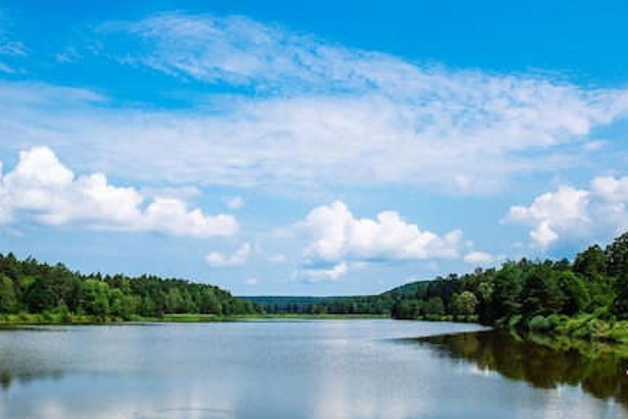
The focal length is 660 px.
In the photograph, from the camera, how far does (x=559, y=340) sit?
62.6 m

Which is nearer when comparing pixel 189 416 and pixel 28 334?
pixel 189 416

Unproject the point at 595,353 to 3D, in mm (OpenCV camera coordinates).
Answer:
(18748, 9656, 45324)

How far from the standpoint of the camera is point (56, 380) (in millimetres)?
25708

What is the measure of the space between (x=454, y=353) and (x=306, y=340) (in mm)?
20692

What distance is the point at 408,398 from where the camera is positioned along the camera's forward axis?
22916mm

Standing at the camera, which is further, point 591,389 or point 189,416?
point 591,389

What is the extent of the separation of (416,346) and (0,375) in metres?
35.1

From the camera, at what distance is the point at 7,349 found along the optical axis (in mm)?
40872

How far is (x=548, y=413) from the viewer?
20.4 m

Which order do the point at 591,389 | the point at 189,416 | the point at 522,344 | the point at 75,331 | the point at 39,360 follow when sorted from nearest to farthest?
the point at 189,416 < the point at 591,389 < the point at 39,360 < the point at 522,344 < the point at 75,331

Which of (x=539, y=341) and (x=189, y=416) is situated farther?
(x=539, y=341)

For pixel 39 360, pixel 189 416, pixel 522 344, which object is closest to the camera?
pixel 189 416

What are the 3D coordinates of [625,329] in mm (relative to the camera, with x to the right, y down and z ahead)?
(25977, 10035, 56932)

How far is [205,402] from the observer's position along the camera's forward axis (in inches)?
824

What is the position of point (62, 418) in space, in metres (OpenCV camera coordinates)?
(-6.90, 5.73, 17.58)

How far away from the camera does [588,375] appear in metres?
31.7

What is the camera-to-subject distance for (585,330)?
67.5 m

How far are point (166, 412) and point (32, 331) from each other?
5378 centimetres

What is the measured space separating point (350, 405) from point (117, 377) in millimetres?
11290

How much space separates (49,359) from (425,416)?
77.7ft

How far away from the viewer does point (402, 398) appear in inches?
902

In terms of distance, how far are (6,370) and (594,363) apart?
30.8 meters
